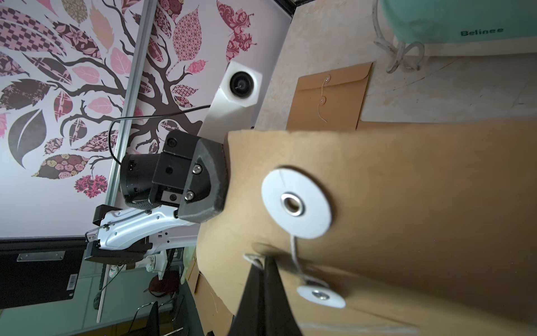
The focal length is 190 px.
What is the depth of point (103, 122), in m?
0.593
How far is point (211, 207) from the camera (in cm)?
10.3
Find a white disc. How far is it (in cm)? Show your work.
Pixel: (295, 201)
Endpoints: (267, 175), (325, 232)
Size in pixels = sqrt((325 - 267)**2 + (232 - 175)**2) = 81 px
Actual size ~ 2.7 cm
Depth = focal length * actual size / size in pixels = 190 * 2.7 / 81 = 6.3 cm
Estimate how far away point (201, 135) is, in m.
0.188
